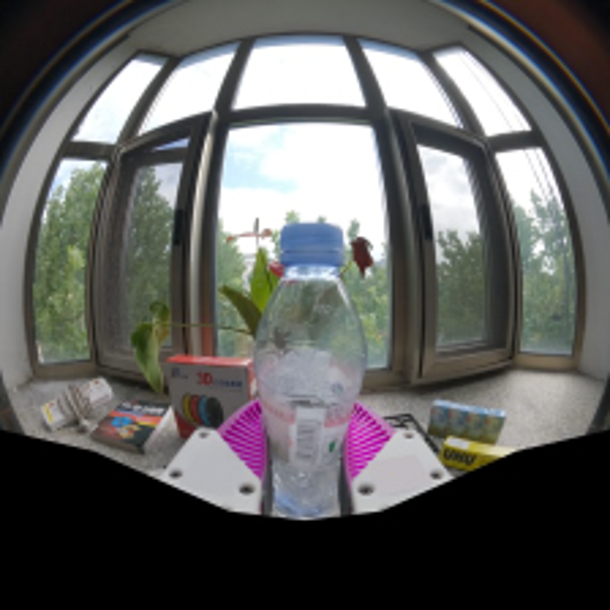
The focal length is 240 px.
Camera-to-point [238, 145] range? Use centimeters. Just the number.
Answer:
78.6
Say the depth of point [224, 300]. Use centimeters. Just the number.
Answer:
80.3
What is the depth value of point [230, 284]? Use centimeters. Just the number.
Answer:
80.0
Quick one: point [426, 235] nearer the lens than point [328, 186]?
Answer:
yes
